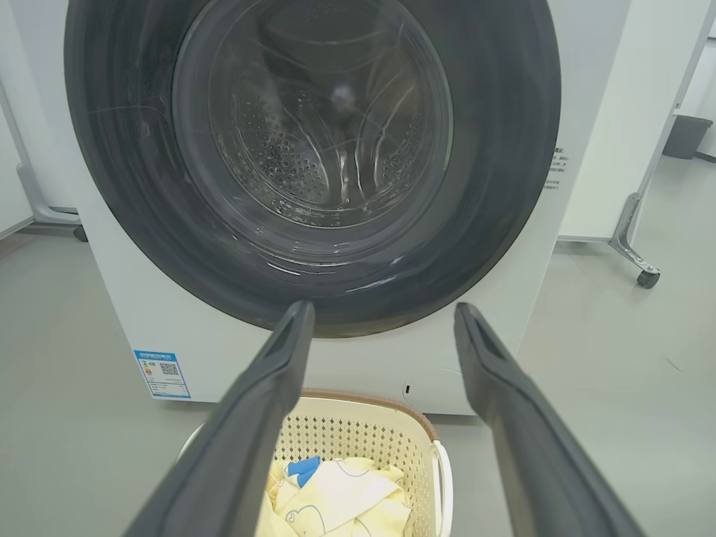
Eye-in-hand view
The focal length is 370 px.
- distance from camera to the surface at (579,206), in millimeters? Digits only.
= 1084
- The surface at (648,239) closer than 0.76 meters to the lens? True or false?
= False
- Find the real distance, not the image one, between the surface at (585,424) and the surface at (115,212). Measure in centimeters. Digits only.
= 77.8
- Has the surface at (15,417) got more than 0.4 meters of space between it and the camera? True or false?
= True
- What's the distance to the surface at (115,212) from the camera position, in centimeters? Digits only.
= 41.9
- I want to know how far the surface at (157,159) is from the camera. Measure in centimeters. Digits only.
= 40.3
